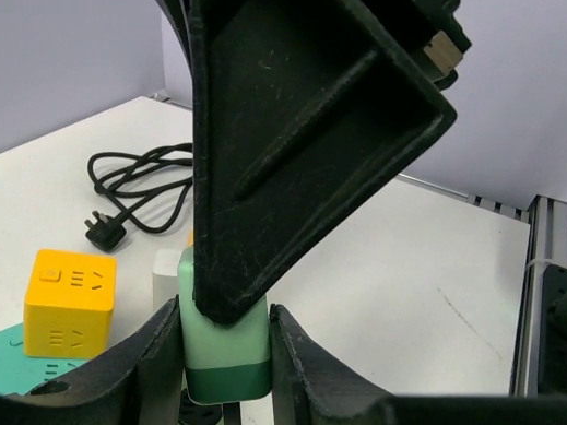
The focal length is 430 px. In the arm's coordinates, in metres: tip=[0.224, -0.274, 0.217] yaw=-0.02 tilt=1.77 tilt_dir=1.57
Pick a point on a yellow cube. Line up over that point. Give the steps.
Yellow cube: pixel (70, 296)
Going straight down, the gripper lands at: (230, 312)
Gap right in the picture: about -0.113 m
Gap up in the picture: about 0.112 m
Picture right, in the arm's axes = (cos(yaw), sin(yaw)) = (cos(-0.02), sin(-0.02)) = (1.000, -0.020)
Picture up, in the arm's axes = (-sin(yaw), cos(yaw)) = (0.020, 1.000)
Move = gap right * picture right + gap up * picture up = -0.113 * (1.000, -0.020) + 0.112 * (0.020, 1.000) = (-0.111, 0.114) m
Target = tip + move = (0.224, -0.274) + (-0.111, 0.114) = (0.113, -0.160) m
Distance to move = sqrt((-0.111)^2 + 0.114^2) = 0.159 m
Lined up before the move (within 0.02 m)? 0.159 >= 0.02, so no
